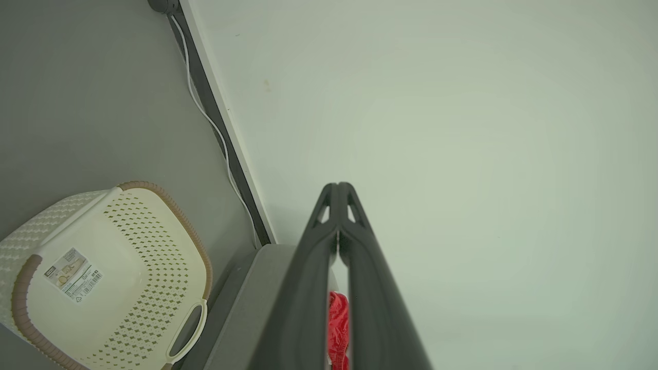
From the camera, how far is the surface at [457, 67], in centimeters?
49.5
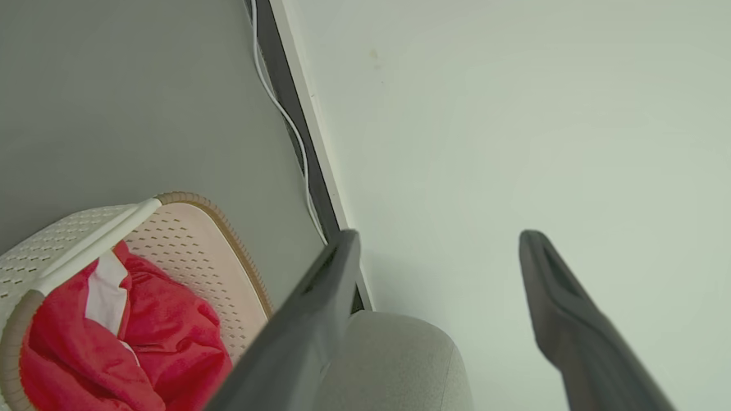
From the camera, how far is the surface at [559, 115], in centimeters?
55.1
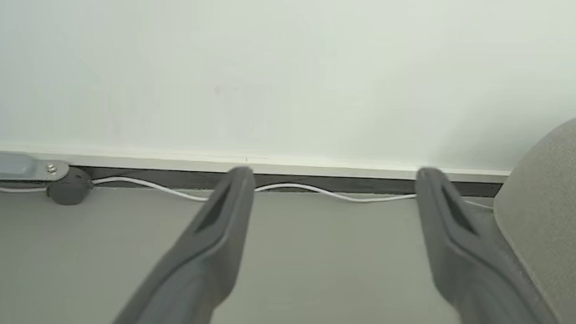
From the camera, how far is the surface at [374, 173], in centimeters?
70.4
